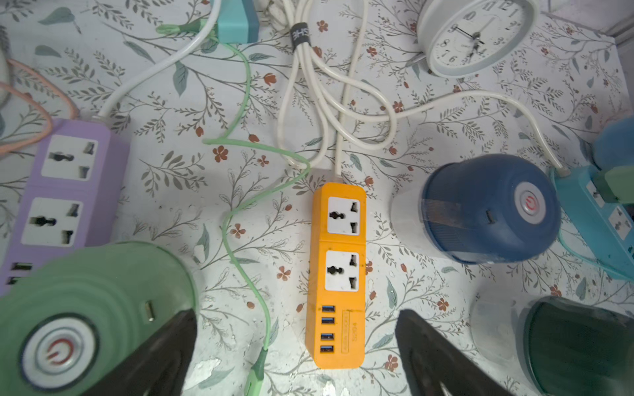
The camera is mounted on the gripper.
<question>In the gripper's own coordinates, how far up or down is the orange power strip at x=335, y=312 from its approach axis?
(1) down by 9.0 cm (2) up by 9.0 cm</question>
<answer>(1) down by 9.0 cm</answer>
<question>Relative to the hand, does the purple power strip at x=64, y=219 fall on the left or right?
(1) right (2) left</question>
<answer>(2) left</answer>
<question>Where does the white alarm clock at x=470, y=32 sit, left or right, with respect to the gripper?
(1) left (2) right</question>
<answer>(2) right</answer>
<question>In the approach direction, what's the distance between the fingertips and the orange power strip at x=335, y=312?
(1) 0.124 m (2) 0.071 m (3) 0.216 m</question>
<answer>(2) 0.071 m</answer>
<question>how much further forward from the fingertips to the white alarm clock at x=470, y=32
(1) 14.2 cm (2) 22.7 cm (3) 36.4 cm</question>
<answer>(2) 22.7 cm</answer>
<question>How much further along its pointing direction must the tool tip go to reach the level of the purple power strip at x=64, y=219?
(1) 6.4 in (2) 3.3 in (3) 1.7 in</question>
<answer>(2) 3.3 in</answer>
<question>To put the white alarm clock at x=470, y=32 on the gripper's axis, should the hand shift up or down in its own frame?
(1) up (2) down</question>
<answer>(1) up</answer>
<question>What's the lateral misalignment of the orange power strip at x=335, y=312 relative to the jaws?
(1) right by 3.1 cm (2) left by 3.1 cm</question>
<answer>(1) right by 3.1 cm</answer>
